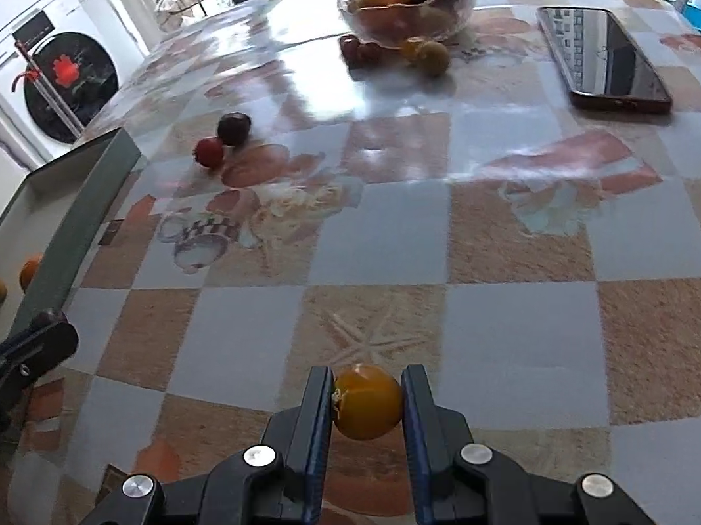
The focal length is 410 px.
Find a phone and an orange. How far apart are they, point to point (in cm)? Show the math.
Phone: pixel (606, 70), depth ≈ 21.3 cm
Orange: pixel (368, 399), depth ≈ 10.1 cm
Gap in the image plane ≈ 23.8 cm
Depth gap = 21.3 - 10.1 = 11.2 cm
Straight-line distance = √(gap in the image plane² + depth gap²) = √(23.8² + 11.2²) = 26.3 cm
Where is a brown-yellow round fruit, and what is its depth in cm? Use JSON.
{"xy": [431, 56], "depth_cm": 24.7}
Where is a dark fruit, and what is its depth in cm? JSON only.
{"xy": [234, 126], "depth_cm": 27.0}
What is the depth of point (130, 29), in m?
1.49
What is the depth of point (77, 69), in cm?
115.2
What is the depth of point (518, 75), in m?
0.24
